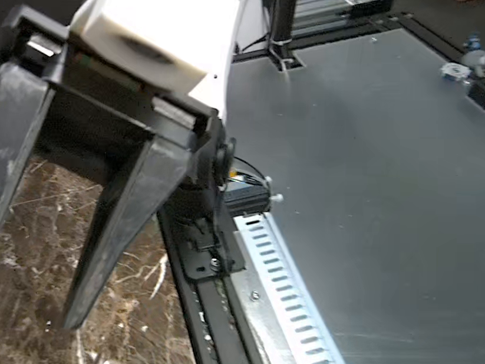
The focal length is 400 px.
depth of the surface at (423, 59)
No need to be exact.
0.80m
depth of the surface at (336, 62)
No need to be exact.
0.79m
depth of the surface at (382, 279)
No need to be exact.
0.50m
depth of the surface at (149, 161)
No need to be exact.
0.15m
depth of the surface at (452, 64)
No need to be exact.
0.78m
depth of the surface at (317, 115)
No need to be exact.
0.68m
